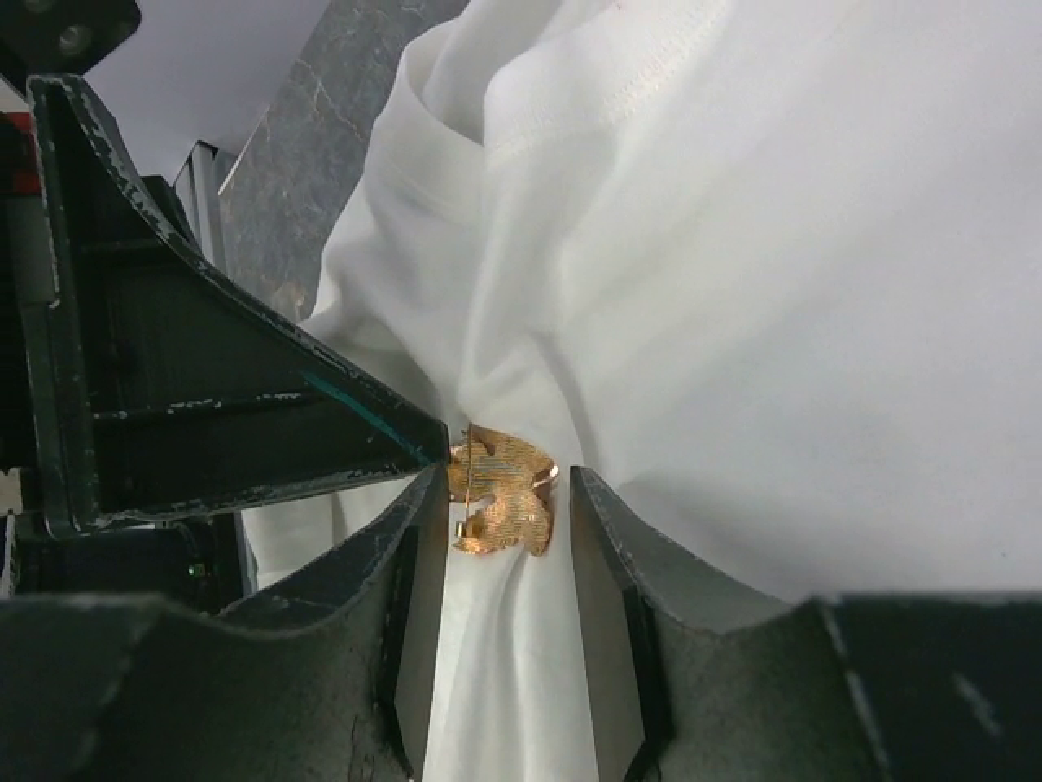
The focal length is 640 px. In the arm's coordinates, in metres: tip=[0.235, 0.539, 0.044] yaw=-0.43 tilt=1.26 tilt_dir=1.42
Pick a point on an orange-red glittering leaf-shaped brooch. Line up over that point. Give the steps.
Orange-red glittering leaf-shaped brooch: at (500, 473)
Spot straight below the gripper: (582, 493)
Offset right in the image ≈ -0.018 m
Offset up in the image ≈ 0.006 m
Image right, in the arm's axes = (cos(yaw), sin(yaw)) = (cos(-0.43), sin(-0.43)) = (0.909, -0.417)
Image up, in the arm's axes = (-sin(yaw), cos(yaw)) = (0.417, 0.909)
Move = offset right × image right + offset up × image up = -0.018 × (0.909, -0.417) + 0.006 × (0.417, 0.909) = (-0.014, 0.013) m
New position = tip + move = (0.235, 0.539) + (-0.014, 0.013) = (0.221, 0.552) m
Length of the move = √((-0.014)² + 0.013²) = 0.019 m
Lined up before moving (within 0.02 m)? 0.019 < 0.02, so yes
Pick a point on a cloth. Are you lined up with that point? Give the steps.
Cloth: at (707, 248)
Spot straight below the gripper: (582, 493)
Offset right in the image ≈ 0.043 m
Offset up in the image ≈ 0.055 m
Image right, in the arm's axes = (cos(yaw), sin(yaw)) = (cos(-0.43), sin(-0.43)) = (0.909, -0.417)
Image up, in the arm's axes = (-sin(yaw), cos(yaw)) = (0.417, 0.909)
Move = offset right × image right + offset up × image up = 0.043 × (0.909, -0.417) + 0.055 × (0.417, 0.909) = (0.062, 0.032) m
New position = tip + move = (0.235, 0.539) + (0.062, 0.032) = (0.297, 0.571) m
Length of the move = √(0.062² + 0.032²) = 0.070 m
Lined up (within 0.02 m)? 0.070 ≥ 0.02, so no
